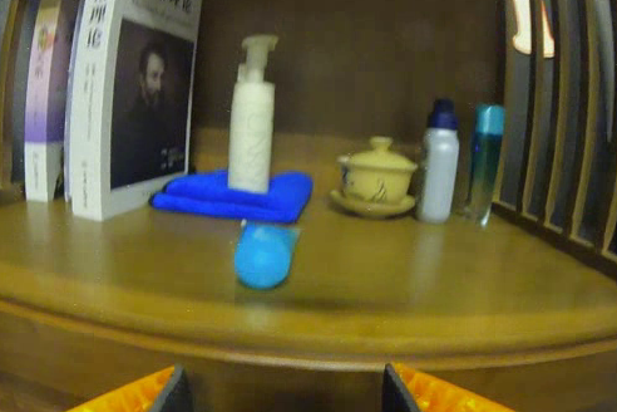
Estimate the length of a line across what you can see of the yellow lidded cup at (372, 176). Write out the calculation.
True span ≈ 7.1 cm
Opposite edges: (339, 173), (412, 180)
Apparent span = √((412 - 339)² + (180 - 173)²) = 73 px
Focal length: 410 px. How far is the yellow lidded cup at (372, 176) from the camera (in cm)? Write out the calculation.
Depth = focal length × true span / apparent span = 410 × 7.1 / 73 = 39.9 cm
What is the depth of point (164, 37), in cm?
35.9
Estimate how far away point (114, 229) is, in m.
0.298
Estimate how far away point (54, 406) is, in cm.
16.7
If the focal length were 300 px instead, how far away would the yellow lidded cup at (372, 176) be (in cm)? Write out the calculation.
Depth = focal length × true span / apparent span = 300 × 7.1 / 73 = 29.2 cm
